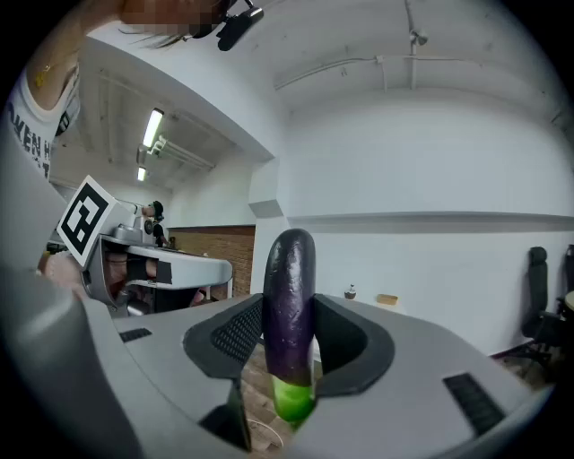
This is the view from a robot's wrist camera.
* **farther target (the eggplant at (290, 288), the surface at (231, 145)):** the surface at (231, 145)
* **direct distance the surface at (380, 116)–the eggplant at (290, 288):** 1.91 m
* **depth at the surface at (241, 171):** 2.26 m
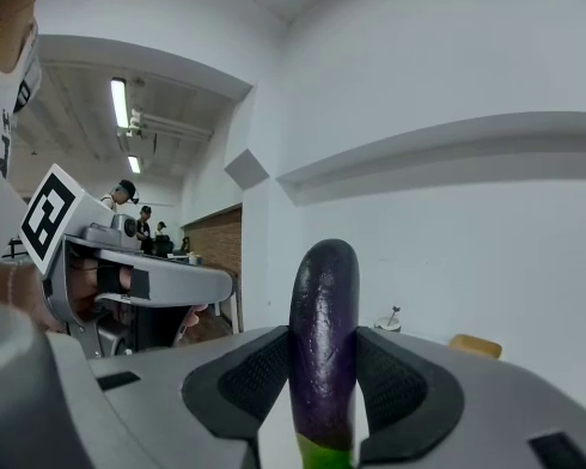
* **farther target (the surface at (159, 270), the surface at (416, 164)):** the surface at (416, 164)
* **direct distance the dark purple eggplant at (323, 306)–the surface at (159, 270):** 0.11 m
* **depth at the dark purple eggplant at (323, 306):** 0.10 m
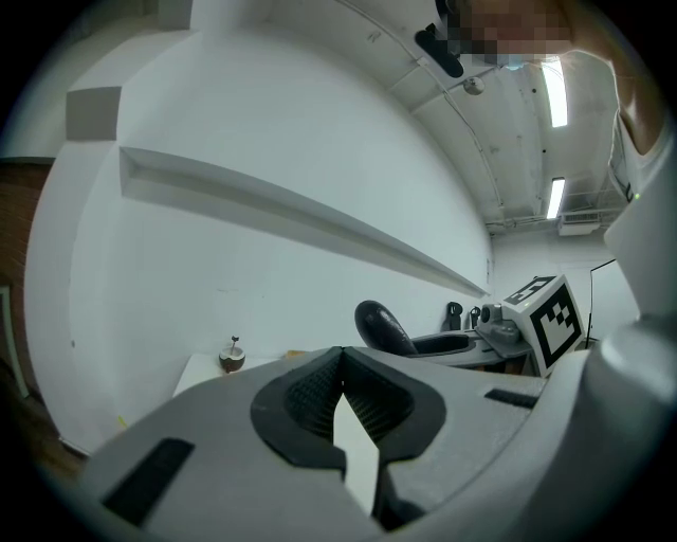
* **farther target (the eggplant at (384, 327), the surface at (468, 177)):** the surface at (468, 177)
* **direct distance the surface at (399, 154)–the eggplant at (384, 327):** 1.42 m
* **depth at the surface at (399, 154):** 1.08 m
